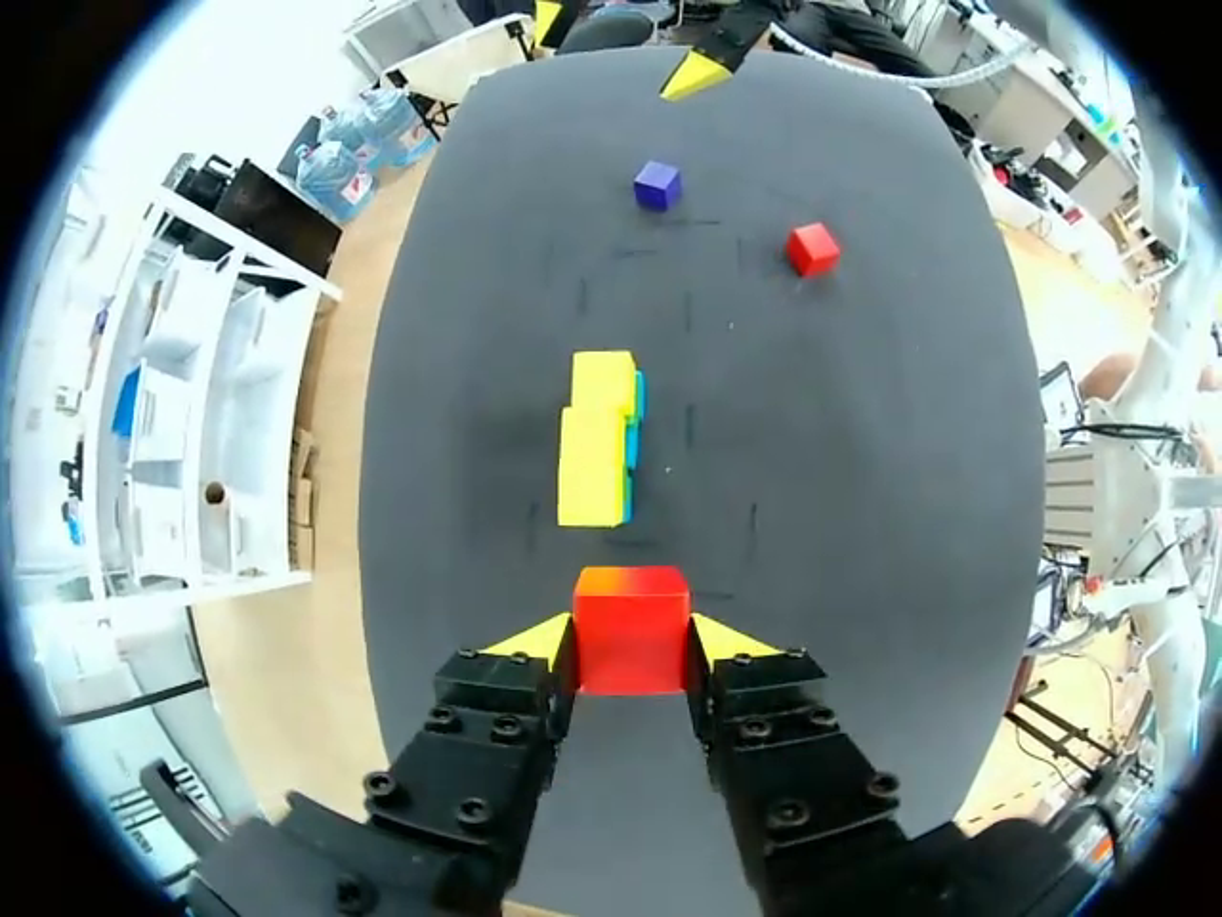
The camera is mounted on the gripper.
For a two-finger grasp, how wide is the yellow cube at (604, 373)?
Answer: Something like 3.3 centimeters.
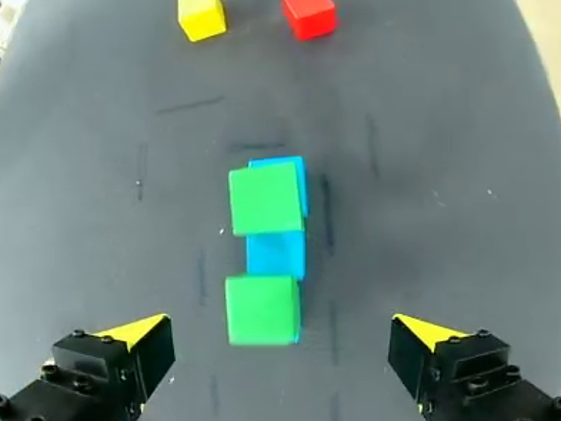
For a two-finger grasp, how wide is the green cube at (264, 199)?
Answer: Something like 3.0 centimeters.
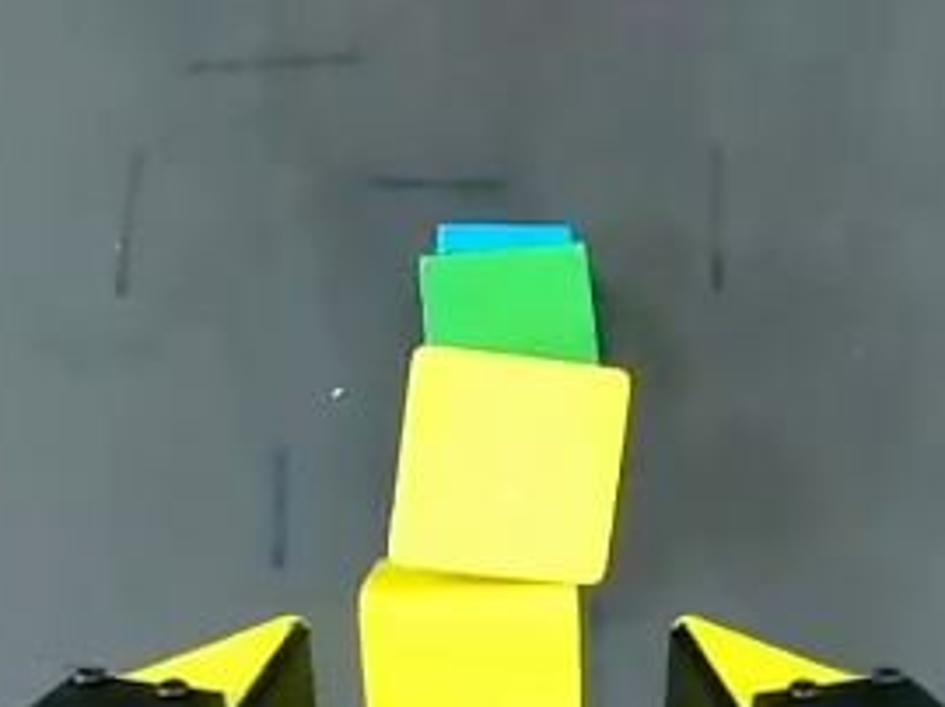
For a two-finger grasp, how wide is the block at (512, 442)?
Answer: Something like 3.0 centimeters.
